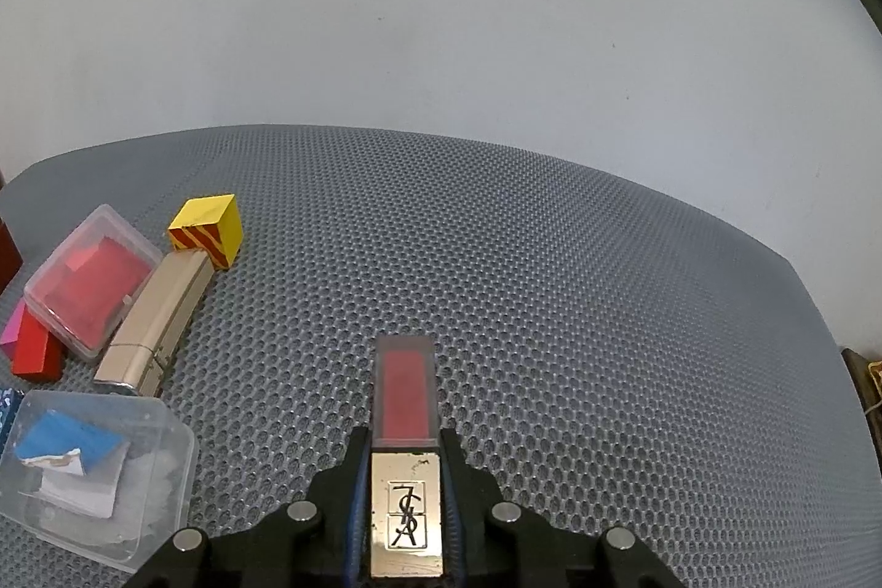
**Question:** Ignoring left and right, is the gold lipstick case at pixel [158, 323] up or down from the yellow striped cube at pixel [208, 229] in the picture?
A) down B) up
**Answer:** A

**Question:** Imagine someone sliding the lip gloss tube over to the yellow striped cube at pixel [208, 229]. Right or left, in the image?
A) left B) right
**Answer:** A

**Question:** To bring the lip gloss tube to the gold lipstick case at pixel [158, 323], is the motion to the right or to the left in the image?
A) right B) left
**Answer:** B

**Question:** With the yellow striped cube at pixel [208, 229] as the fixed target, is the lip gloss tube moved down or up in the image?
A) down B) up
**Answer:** B

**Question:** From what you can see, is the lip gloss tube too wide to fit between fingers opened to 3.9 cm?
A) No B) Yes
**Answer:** A

